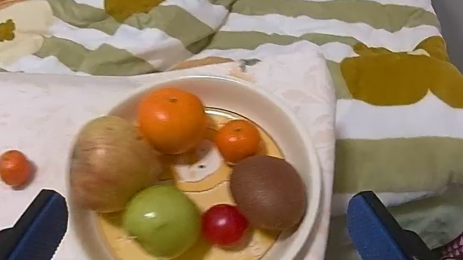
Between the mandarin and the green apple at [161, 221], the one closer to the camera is the green apple.
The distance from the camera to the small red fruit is 219 mm.
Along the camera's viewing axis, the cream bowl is 258 mm out.
